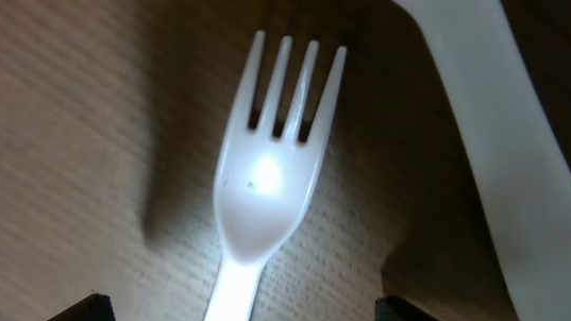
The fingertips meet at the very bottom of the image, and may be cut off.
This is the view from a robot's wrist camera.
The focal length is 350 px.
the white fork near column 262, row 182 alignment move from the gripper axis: Right by 0.7 centimeters, up by 3.3 centimeters.
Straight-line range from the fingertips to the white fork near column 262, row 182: 3.7 centimeters.
